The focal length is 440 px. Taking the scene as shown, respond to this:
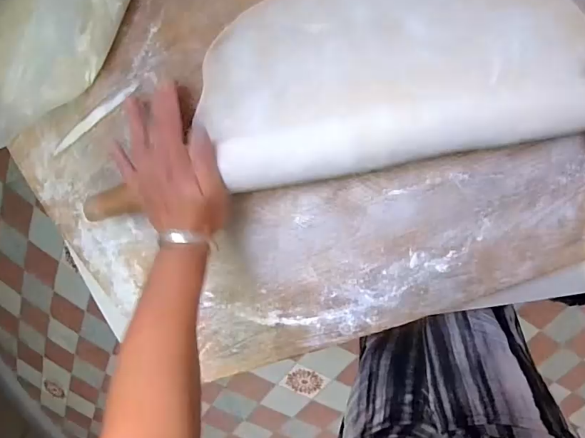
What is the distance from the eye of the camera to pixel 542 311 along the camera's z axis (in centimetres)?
119.5

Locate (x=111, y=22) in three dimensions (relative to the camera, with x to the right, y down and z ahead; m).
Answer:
(-0.190, -0.189, 0.374)

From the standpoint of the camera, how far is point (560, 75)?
33.3cm

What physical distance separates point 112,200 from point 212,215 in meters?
0.125

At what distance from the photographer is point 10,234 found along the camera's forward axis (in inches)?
46.56

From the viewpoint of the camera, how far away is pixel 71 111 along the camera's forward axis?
0.446m

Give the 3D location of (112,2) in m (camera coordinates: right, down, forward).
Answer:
(-0.184, -0.202, 0.357)

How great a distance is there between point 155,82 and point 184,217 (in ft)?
0.456

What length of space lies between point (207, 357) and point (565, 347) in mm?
1246

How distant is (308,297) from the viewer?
0.529 meters

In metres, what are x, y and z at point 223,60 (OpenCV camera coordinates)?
(-0.073, -0.149, 0.398)

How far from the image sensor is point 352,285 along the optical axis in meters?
0.510

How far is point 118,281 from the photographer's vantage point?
1.830 feet

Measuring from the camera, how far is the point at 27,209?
120.3 cm

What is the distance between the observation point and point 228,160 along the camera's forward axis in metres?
0.434
